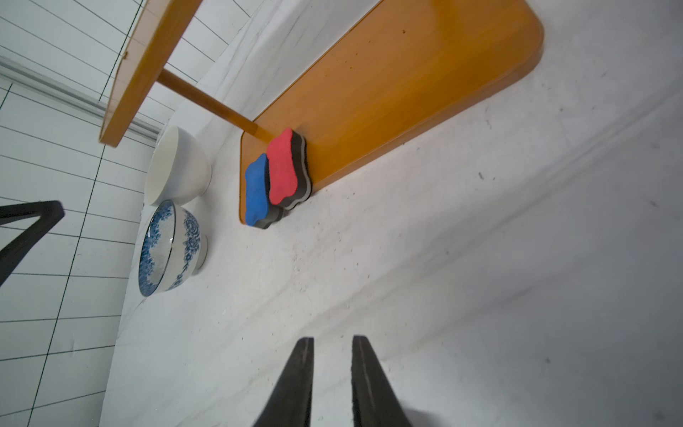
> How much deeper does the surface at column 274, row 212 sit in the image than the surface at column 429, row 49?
About 54 millimeters
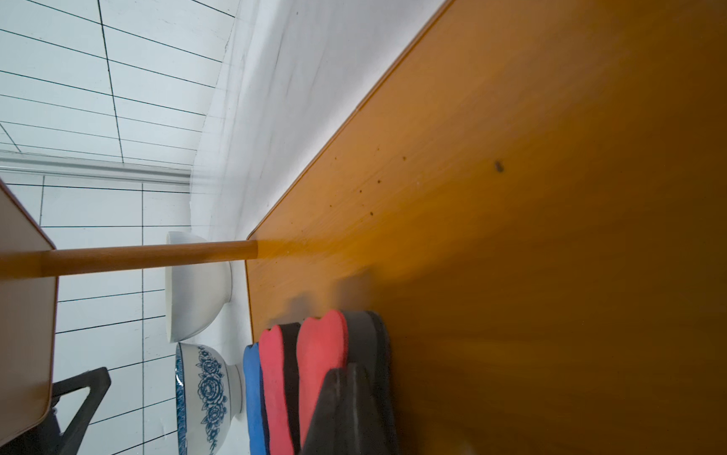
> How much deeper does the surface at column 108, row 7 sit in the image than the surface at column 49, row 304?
About 137 millimeters
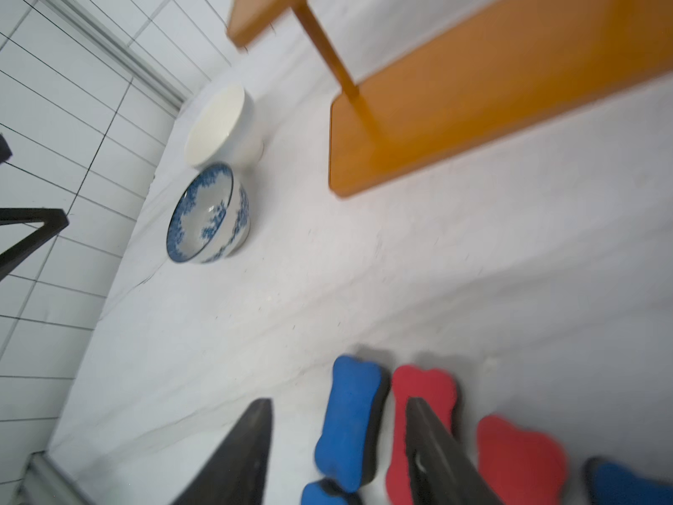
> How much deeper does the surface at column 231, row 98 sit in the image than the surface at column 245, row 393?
About 118 millimeters
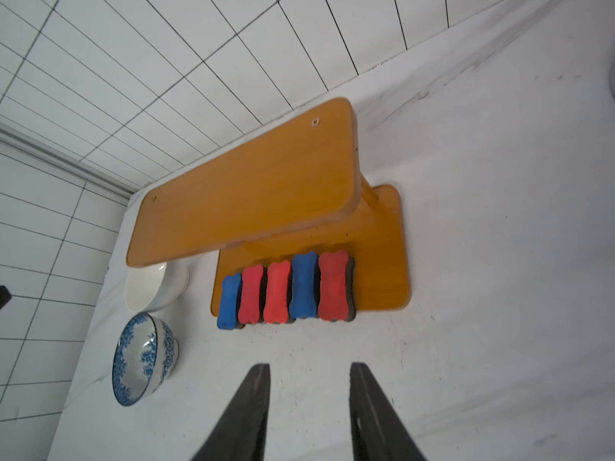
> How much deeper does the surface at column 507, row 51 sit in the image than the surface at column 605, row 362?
About 118 millimeters
